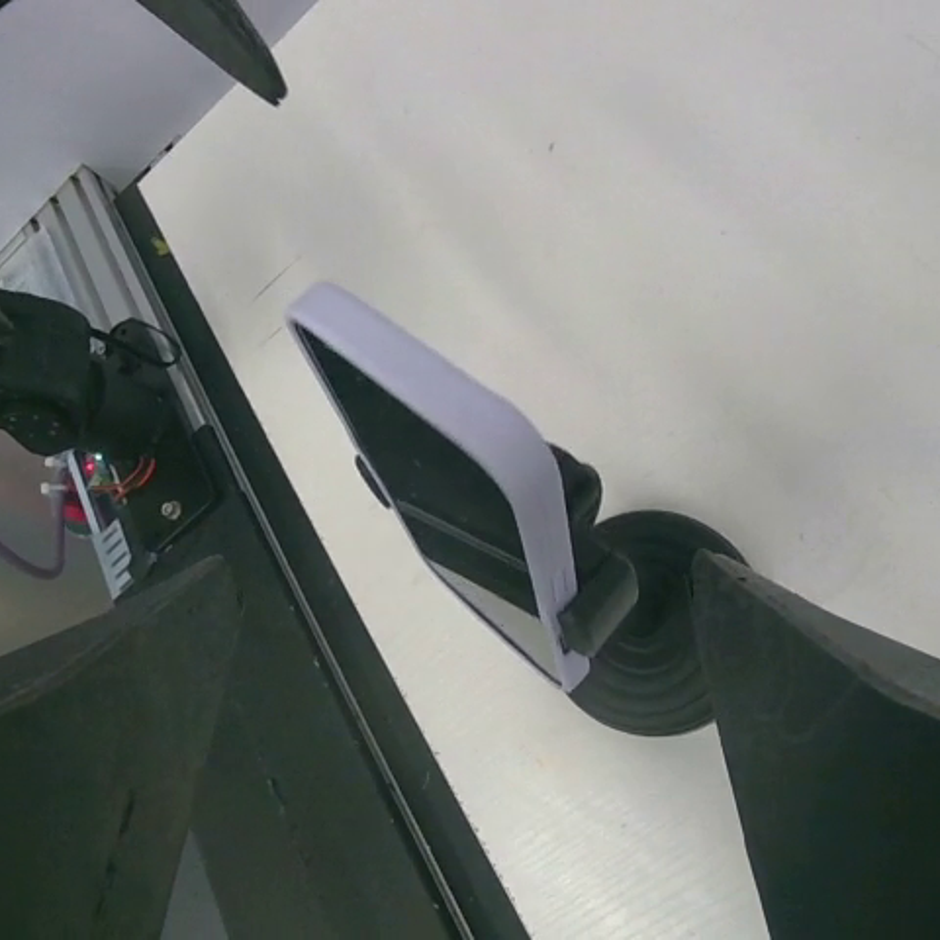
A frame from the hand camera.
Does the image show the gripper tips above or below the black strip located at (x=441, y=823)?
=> Above
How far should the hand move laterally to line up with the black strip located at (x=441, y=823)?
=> 15 mm left
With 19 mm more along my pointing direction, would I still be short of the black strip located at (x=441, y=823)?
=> Yep
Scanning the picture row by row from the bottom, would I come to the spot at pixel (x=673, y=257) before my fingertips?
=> Nope
